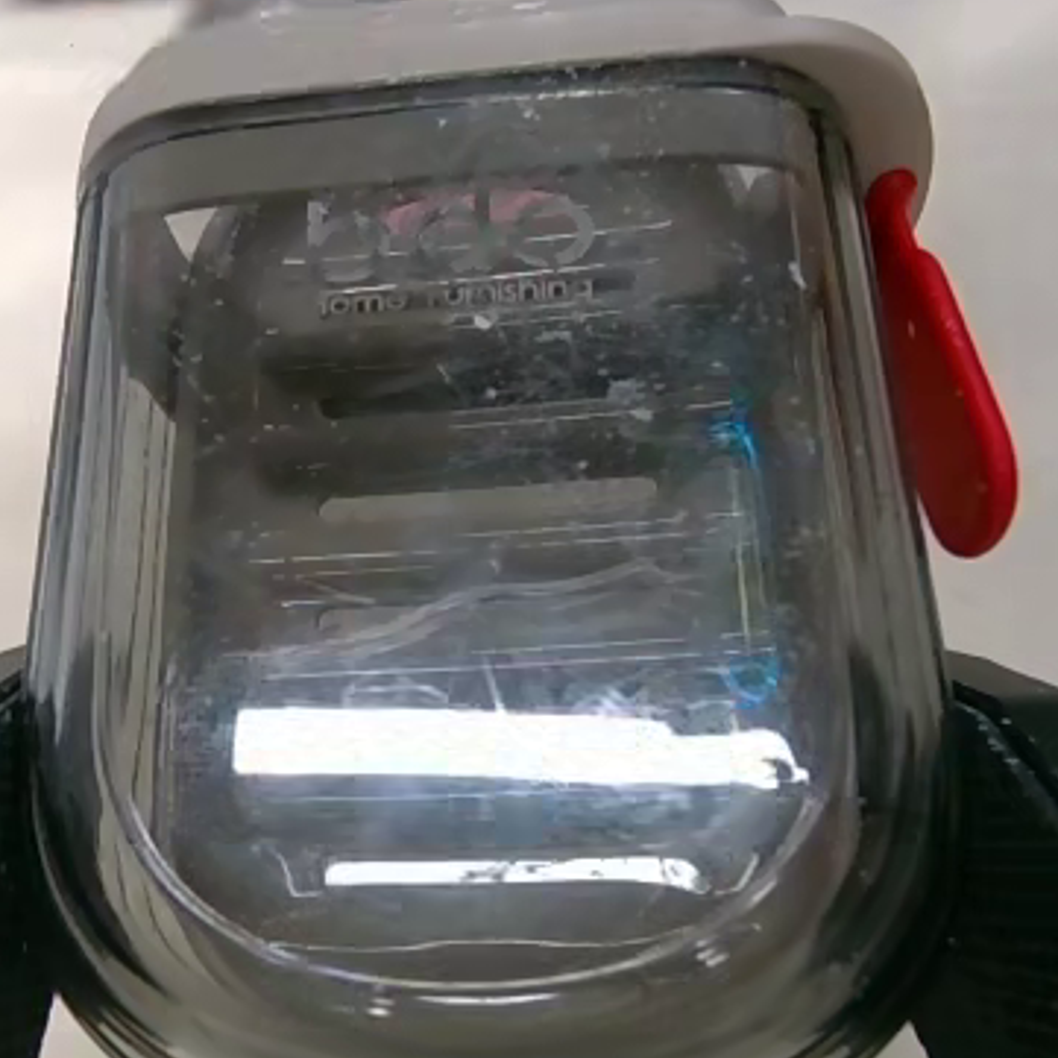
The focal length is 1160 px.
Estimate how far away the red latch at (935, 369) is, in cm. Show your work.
Physical span ~ 3.2 cm
Opposite edges: (879, 173), (987, 551)
Span in the image = sqrt((987 - 879)**2 + (551 - 173)**2) = 393 px
Distance from the camera = focal length * physical span / span in the image = 1160 * 3.2 / 393 = 9.4 cm
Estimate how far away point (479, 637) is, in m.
0.081
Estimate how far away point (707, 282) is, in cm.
8.6
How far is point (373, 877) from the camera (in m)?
0.073
